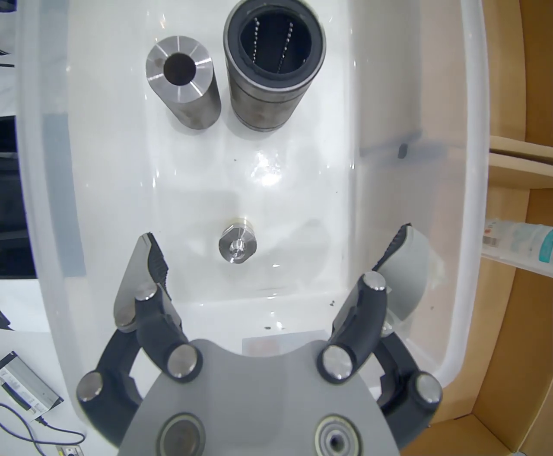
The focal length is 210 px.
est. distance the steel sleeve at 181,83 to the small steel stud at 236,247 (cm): 11
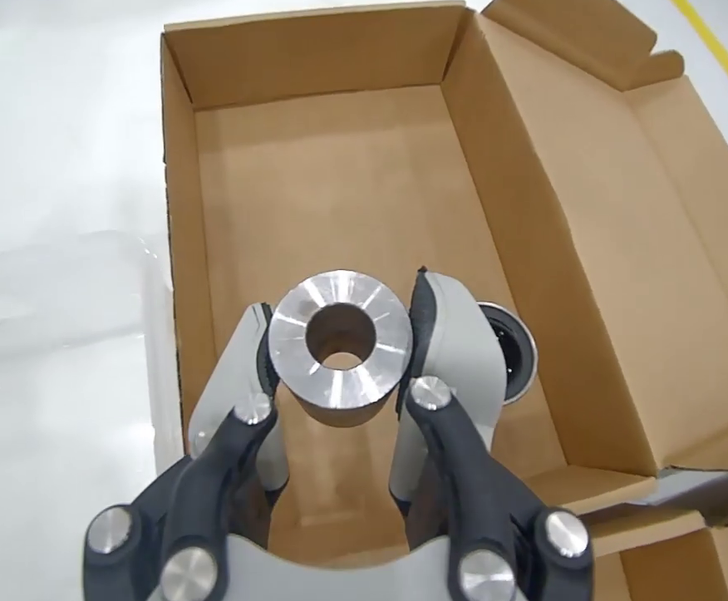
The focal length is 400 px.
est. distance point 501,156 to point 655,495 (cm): 21
